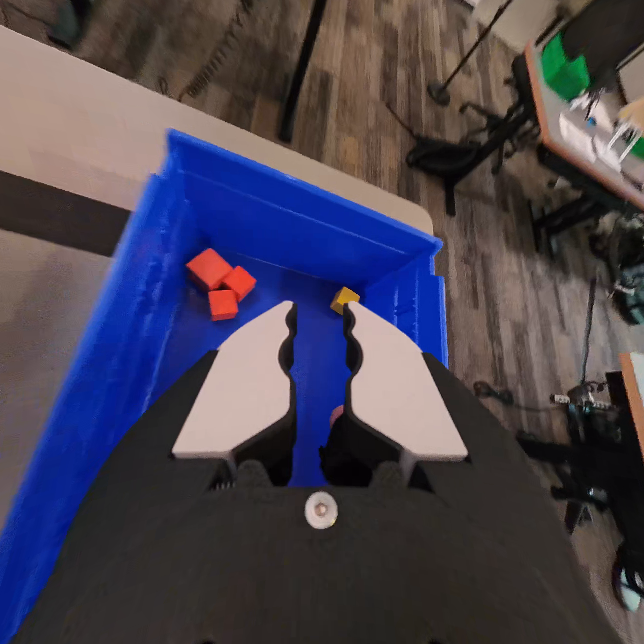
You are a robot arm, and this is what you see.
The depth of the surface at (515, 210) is 2.41 m.
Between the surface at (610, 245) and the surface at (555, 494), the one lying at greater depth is the surface at (610, 245).
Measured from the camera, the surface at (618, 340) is 2.52 m away.
